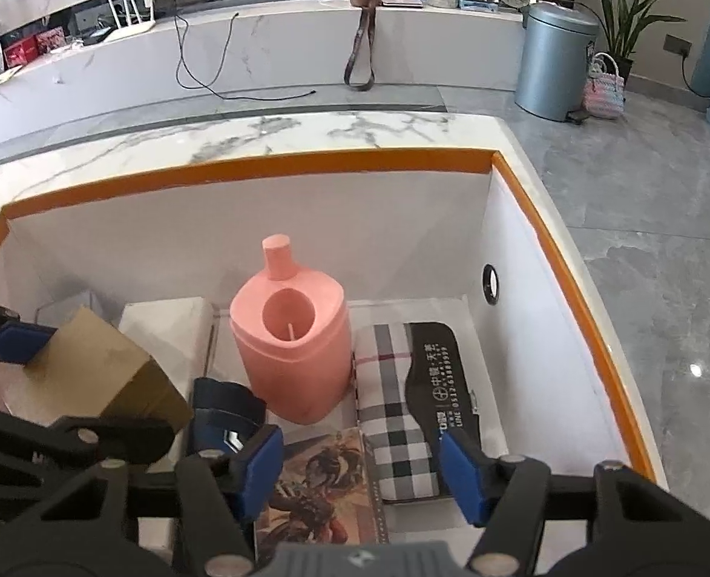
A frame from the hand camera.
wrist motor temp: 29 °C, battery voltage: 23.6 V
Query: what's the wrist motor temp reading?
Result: 29 °C
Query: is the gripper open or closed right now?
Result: The gripper is open, with a clear gap between its blue-padded fingers.
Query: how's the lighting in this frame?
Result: Bright and fairly even
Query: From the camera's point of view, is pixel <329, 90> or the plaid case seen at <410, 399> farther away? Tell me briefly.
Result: Pixel <329, 90> is deeper.
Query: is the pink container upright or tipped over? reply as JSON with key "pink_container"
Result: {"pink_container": "upright"}
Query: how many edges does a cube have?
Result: A cube has 12 edges.
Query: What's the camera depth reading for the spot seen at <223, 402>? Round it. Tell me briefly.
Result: 9 inches or so.
